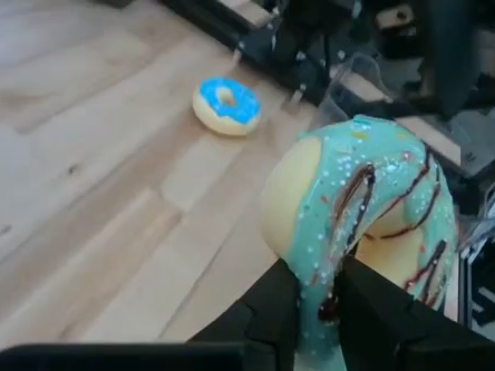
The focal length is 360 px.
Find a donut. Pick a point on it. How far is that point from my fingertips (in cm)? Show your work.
Where the fingertips would meet: at (318, 267), depth ≈ 11.0 cm
Donut: at (226, 104), depth ≈ 42.3 cm
Ahead = object depth - fingertip depth = 42.3 - 11.0 = 31.3 cm
Right of the fingertips ≈ -7.8 cm
Down from the fingertips ≈ -13.7 cm
Total distance = sqrt(ahead^2 + right^2 + down^2) = sqrt(31.3^2 + (-7.8)^2 + (-13.7)^2) = 35.0 cm
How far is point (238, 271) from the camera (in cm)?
33.1
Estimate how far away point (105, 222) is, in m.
0.30
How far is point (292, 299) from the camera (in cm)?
7.8
